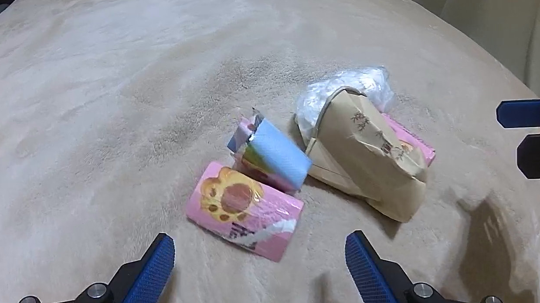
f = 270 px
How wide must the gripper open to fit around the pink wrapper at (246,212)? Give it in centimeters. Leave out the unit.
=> 3.7
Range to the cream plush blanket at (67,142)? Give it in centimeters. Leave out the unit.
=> 16.6
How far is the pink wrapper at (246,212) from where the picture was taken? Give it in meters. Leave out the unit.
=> 0.144
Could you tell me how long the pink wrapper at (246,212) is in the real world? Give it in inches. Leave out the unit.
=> 2.4
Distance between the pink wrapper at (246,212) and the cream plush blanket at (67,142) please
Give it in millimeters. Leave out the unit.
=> 148
